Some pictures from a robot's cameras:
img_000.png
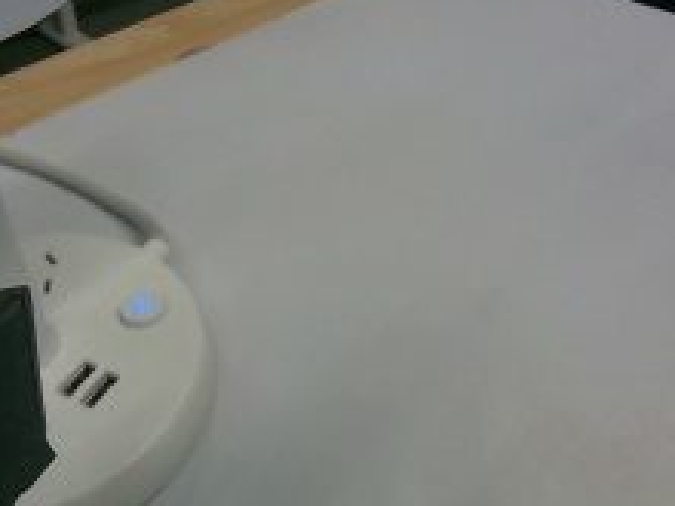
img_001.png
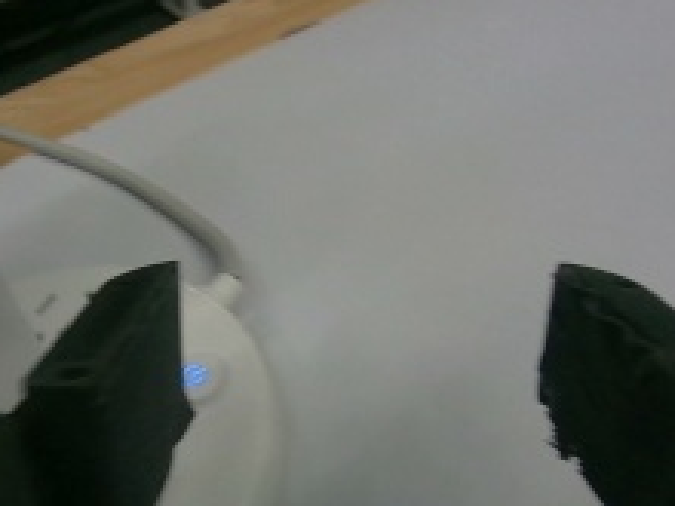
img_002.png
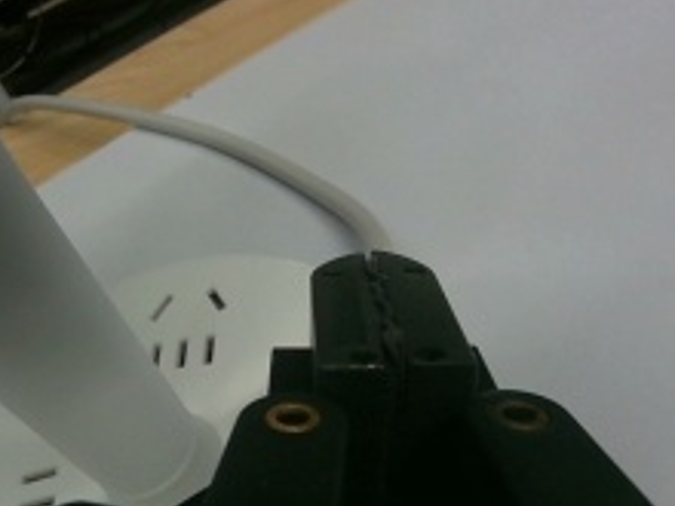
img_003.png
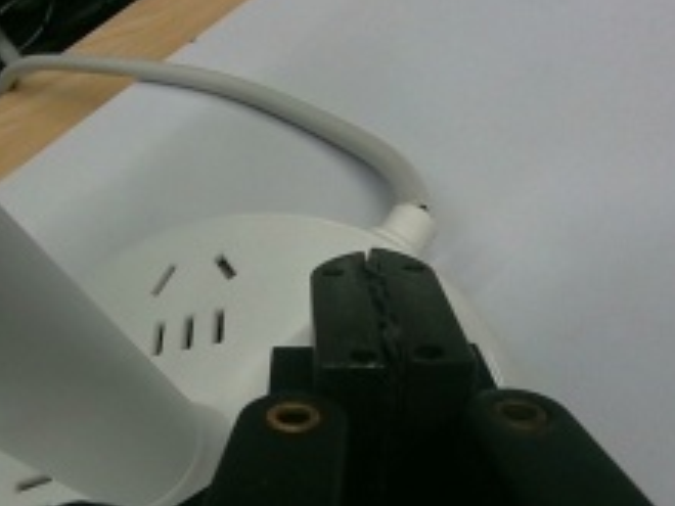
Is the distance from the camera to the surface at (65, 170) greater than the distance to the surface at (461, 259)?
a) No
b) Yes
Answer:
b) Yes
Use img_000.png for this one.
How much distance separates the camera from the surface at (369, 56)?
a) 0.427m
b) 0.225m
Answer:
a) 0.427m
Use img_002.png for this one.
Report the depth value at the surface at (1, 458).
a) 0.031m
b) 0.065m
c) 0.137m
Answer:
c) 0.137m
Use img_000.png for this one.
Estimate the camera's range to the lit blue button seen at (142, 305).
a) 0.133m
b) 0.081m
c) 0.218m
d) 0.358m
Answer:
c) 0.218m
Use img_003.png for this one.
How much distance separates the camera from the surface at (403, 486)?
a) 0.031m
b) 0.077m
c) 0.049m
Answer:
b) 0.077m
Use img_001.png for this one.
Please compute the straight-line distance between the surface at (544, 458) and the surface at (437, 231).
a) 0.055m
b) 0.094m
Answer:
b) 0.094m
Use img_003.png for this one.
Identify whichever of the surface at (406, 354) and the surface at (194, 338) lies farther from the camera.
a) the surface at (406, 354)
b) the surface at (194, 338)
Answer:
b) the surface at (194, 338)
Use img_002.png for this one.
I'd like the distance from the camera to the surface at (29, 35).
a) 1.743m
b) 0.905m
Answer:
a) 1.743m
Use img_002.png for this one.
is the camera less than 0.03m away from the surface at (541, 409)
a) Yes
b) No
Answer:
b) No
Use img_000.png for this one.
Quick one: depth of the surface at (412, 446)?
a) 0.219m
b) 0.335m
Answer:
a) 0.219m
